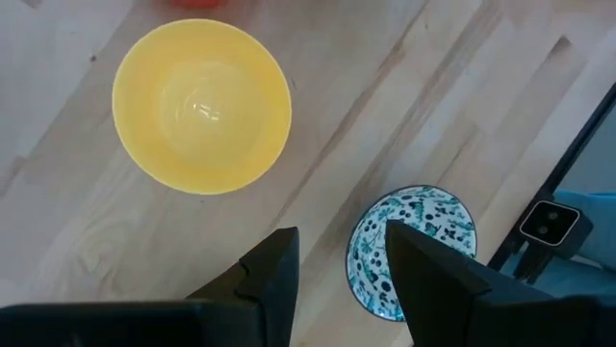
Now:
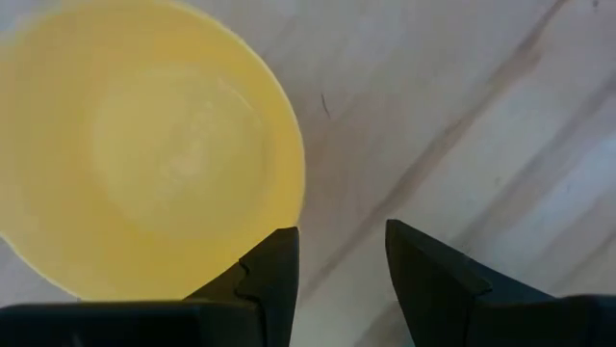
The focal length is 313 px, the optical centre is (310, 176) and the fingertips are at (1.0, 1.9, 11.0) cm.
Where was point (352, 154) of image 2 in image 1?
[309, 111]
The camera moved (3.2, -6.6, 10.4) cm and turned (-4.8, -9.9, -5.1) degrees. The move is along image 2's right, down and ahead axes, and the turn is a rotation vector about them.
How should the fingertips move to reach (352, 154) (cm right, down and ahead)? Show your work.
In image 1: (309, 111)
Lens distortion: small
Without the rotation = (309, 111) rotated by (4.8, 9.9, 5.1) degrees = (371, 84)
Disparity in y = 84 - 154 = -70 px
Pixels from centre = 84 - 176 = -92 px
Depth = (focal length · move down - pixels from centre · move ahead) / disparity = (313 · (-6.6) - (-92) · 10.4) / (-70) = (-2065.8 - (-956.8)) / (-70) = -1109 / (-70) = 15.8 cm
Right of the camera = (x - centre x) · depth / focal length = (352 - 310) · 15.8 / 313 = 2.1 cm
Down from the camera = (y - centre y) · depth / focal length = (154 - 176) · 15.8 / 313 = -1.1 cm
Offset = (right, down, depth) - fingertips = (2.1, -1.1, 15.8) - (1.0, 1.9, 11.0) = (1.1, -3.0, 4.8) cm
Would closing now pinch that exact spot? no
